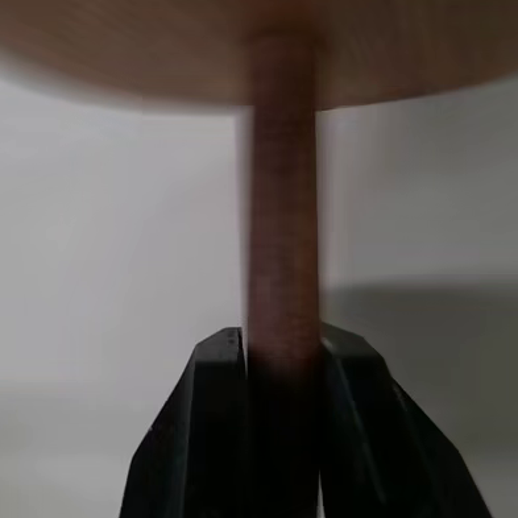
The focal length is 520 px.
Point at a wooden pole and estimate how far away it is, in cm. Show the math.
Position in the image: (284, 322)
Opposite edges: (248, 322), (318, 322)
Apparent size = 318 - 248 = 70 px
Actual size: about 1.0 cm
Distance = focal length * actual size / apparent size = 520 * 1.0 / 70 = 7.4 cm
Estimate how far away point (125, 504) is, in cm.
6.2
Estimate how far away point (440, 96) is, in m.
0.098
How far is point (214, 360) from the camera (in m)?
0.074
